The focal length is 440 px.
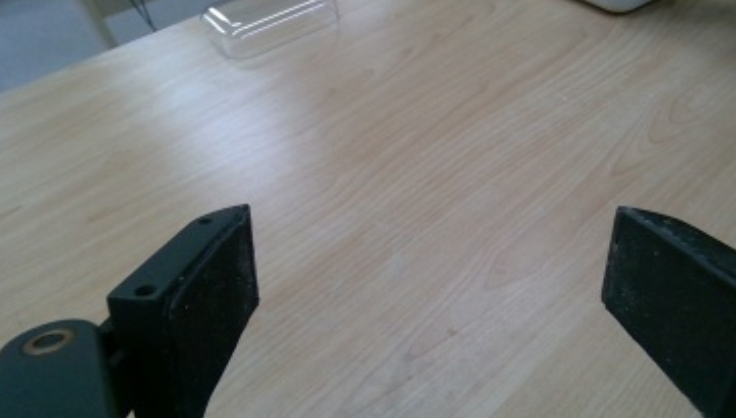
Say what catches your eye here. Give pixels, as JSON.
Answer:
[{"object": "clear lid", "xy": [270, 13]}]

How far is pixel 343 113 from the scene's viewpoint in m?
0.368

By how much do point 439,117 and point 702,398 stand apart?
0.968 ft

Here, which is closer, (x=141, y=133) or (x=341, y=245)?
(x=341, y=245)

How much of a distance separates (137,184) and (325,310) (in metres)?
0.192

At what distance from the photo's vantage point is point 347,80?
0.398 metres

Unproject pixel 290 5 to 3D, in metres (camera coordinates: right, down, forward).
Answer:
(-0.080, -0.211, 0.468)

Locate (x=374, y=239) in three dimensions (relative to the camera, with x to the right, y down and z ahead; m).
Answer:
(0.004, 0.019, 0.278)

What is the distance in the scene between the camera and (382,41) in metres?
0.435

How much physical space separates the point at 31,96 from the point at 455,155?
419 millimetres

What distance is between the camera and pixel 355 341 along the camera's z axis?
234mm

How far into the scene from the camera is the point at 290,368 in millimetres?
229

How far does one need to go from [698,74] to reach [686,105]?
0.045m

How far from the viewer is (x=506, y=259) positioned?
254mm

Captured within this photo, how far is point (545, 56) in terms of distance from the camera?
1.265ft

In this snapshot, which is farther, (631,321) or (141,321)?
(631,321)

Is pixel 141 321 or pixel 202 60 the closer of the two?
pixel 141 321

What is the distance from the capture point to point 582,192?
281 millimetres
